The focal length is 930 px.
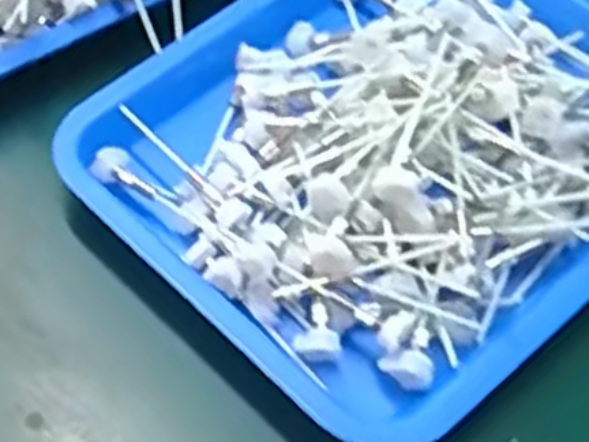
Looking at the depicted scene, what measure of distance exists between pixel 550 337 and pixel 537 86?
5.24 inches

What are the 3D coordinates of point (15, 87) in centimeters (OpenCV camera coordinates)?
(-15.8, -7.7, 51.3)

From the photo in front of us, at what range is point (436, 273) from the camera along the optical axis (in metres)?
0.434

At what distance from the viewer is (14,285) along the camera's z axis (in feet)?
1.415

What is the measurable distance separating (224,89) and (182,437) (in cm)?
20.3

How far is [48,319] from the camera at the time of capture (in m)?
0.424

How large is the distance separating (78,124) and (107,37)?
10.0 centimetres

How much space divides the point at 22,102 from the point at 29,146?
0.030m

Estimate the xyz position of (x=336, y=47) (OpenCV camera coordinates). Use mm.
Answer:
(18, -90, 505)

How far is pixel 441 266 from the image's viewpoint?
43.5cm

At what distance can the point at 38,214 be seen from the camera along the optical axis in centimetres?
46.8

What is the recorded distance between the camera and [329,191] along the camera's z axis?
42.9cm

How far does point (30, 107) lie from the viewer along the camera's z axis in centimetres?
51.2

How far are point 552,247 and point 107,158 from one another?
209mm

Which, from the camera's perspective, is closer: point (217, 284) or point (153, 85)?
point (217, 284)

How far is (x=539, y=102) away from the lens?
472 mm

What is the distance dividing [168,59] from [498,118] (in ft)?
0.529

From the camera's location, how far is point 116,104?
46.3cm

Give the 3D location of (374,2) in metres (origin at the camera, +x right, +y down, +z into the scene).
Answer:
(0.040, -0.122, 0.550)
